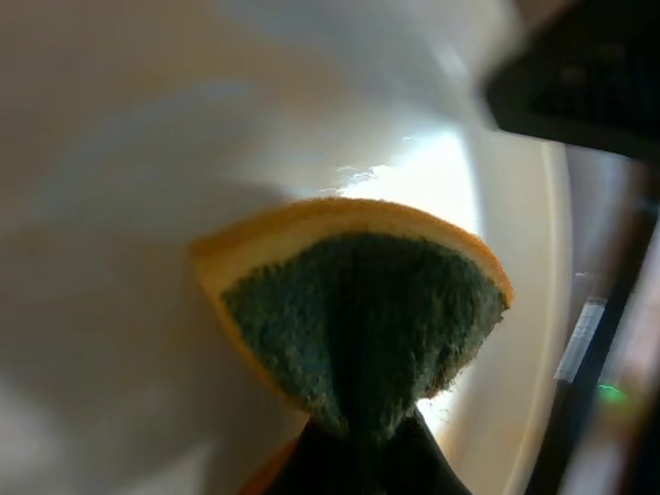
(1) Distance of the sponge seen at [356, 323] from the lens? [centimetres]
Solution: 7.8
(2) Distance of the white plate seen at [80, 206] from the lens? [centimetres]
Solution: 7.6
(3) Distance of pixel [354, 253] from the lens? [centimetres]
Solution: 8.1
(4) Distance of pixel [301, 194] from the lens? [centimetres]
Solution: 10.1
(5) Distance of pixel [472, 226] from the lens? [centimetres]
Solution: 14.1
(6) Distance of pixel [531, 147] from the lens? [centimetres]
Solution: 15.8
